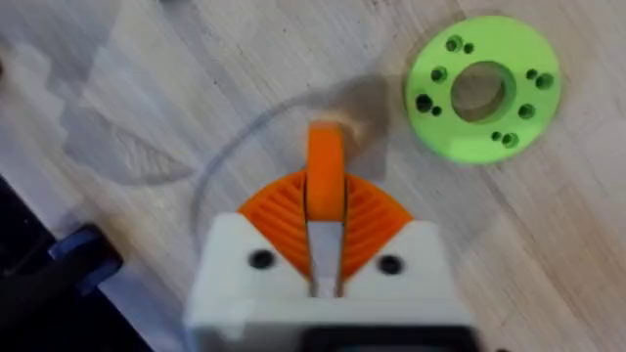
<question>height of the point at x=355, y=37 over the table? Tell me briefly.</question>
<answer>It's 0.000 metres up.</answer>
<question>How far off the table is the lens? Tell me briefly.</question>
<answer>It's 0.254 metres up.</answer>
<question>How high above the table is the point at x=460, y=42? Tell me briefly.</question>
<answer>Its height is 0.017 metres.</answer>
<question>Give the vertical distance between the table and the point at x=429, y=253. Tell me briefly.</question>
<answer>Its height is 0.146 metres.</answer>
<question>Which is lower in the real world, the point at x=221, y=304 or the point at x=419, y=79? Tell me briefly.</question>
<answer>It's the point at x=419, y=79.</answer>
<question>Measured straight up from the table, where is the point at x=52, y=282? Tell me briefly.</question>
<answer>Its height is 0.048 metres.</answer>
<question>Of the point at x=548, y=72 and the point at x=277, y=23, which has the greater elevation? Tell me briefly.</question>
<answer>It's the point at x=548, y=72.</answer>
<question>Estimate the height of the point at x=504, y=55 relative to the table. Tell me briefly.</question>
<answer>It's 0.020 metres up.</answer>
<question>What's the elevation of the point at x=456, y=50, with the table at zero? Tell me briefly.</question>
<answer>It's 0.016 metres up.</answer>
